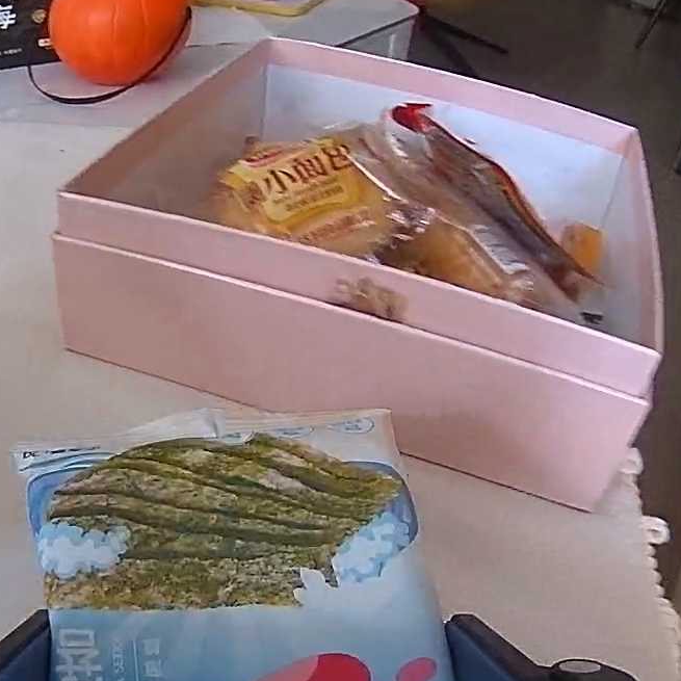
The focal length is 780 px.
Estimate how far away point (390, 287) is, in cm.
21.5
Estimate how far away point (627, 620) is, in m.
0.21
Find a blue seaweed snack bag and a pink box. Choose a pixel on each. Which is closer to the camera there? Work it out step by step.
Blue seaweed snack bag: pixel (251, 663), depth ≈ 12.1 cm
Pink box: pixel (516, 396), depth ≈ 22.0 cm
Comparison: 12.1 < 22.0
Answer: blue seaweed snack bag
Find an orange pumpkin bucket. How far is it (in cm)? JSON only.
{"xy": [118, 26], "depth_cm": 67.6}
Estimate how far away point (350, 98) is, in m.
0.36
